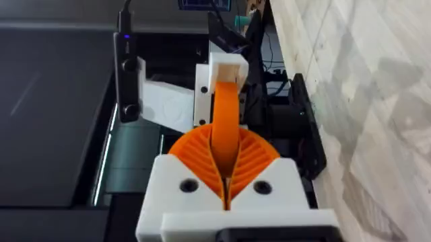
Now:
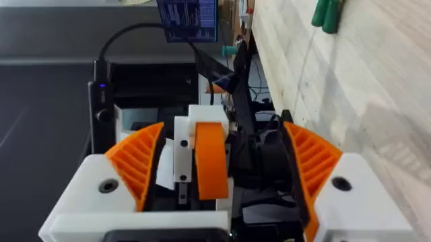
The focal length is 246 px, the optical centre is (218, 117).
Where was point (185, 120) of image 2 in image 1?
[206, 68]
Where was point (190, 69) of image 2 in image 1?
[201, 40]
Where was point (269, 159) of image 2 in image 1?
[279, 118]
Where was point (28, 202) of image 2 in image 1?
[44, 162]
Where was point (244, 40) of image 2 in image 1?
[258, 10]
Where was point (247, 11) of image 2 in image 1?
out of view
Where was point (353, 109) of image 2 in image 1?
[366, 65]
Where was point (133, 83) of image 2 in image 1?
[143, 51]
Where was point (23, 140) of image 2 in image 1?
[37, 104]
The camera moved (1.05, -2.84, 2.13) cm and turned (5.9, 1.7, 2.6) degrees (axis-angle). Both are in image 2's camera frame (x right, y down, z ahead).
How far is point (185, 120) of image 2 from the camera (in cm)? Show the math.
In image 1: (206, 68)
Lens distortion: small
With the camera's turn undone = (206, 68) rotated by (-5.9, -1.7, -2.6) degrees = (197, 95)
Shift in y = 95 − 120 = -25 px
Pixels from centre = 95 − 117 = -22 px
Depth = (focal length × move down − pixels from centre × move ahead) / shift = (246 × (-2.84) − (-22) × 2.13) / (-25) = (-698.64 − (-46.86)) / (-25) = -651.78 / (-25) = 26.1 cm
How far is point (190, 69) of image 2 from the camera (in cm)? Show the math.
In image 1: (201, 40)
Lens distortion: small
With the camera's turn undone = (201, 40) rotated by (-5.9, -1.7, -2.6) degrees = (191, 68)
Shift in x = 191 − 190 = 1 px, too small to triangulate
Estimated depth ≈ 372.6 cm
